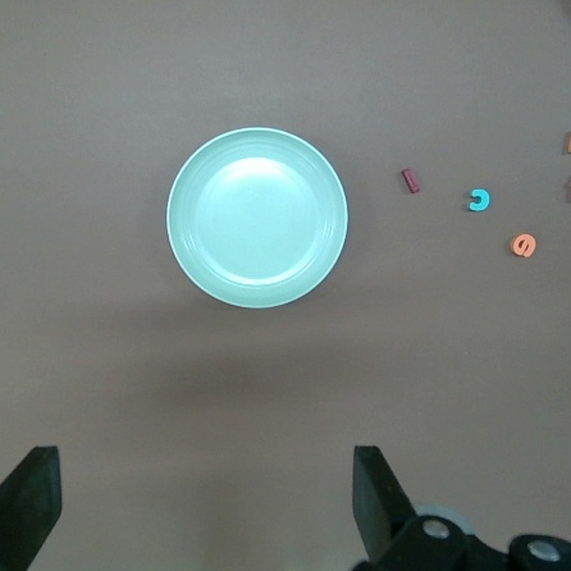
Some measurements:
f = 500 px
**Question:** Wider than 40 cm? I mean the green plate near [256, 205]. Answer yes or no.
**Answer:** no

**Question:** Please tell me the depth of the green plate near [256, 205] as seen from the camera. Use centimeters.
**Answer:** 55.7

